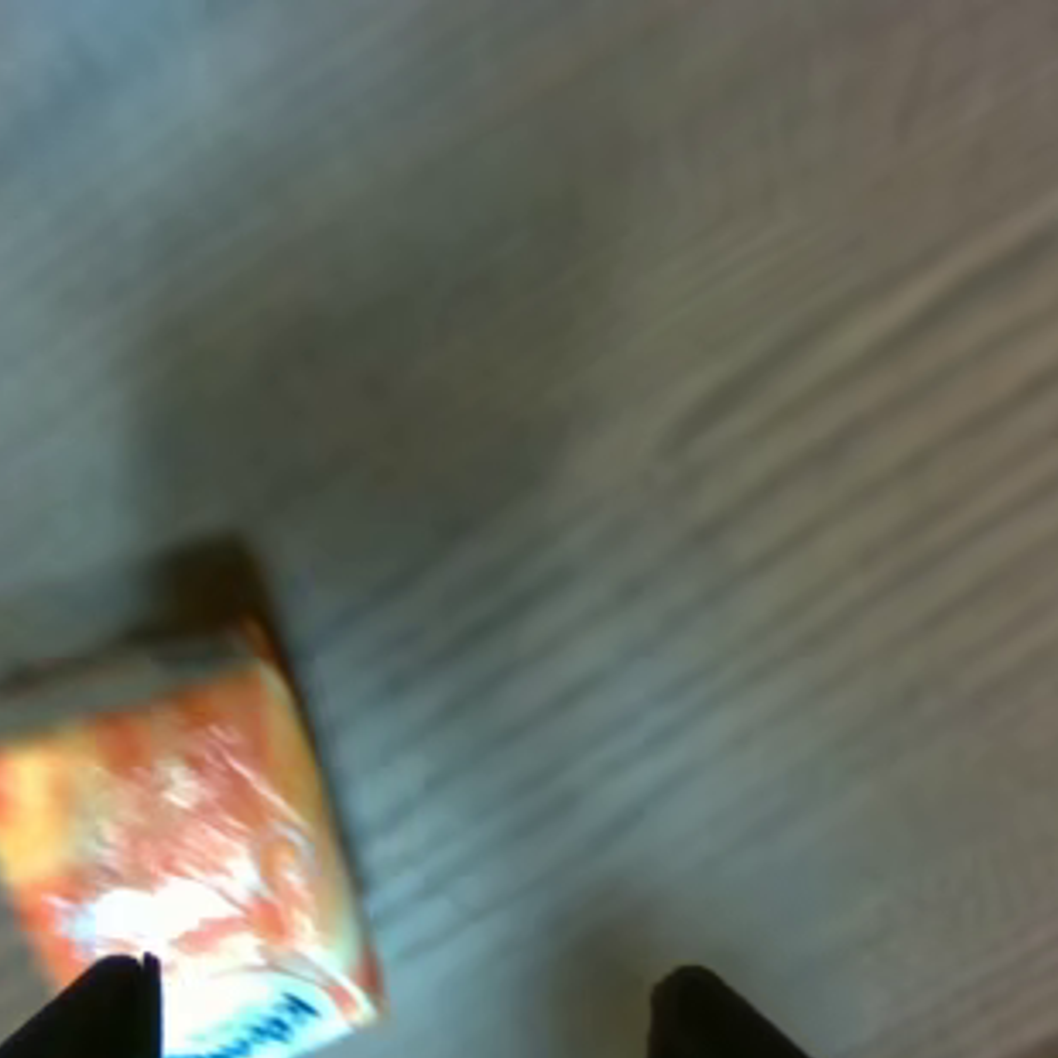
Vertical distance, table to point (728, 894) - 0 cm
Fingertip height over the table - 11 cm
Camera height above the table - 18 cm
